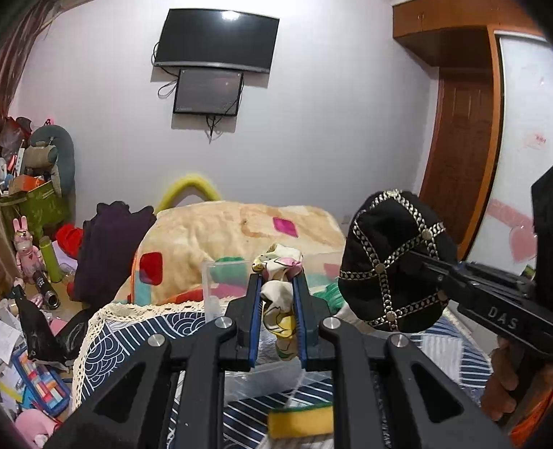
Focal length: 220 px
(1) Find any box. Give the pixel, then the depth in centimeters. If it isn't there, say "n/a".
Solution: x=220, y=280, 28.0 centimetres
